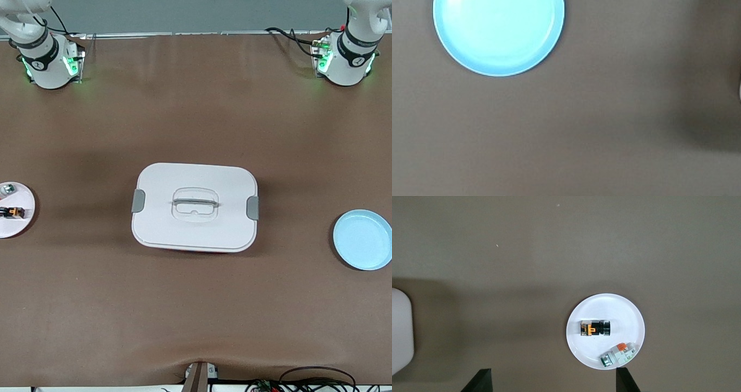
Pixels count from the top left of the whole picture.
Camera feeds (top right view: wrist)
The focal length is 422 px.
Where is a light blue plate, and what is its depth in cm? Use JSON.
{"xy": [498, 9], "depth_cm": 60.6}
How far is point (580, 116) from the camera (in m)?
0.636
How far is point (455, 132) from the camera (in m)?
0.642
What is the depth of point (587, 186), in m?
0.655
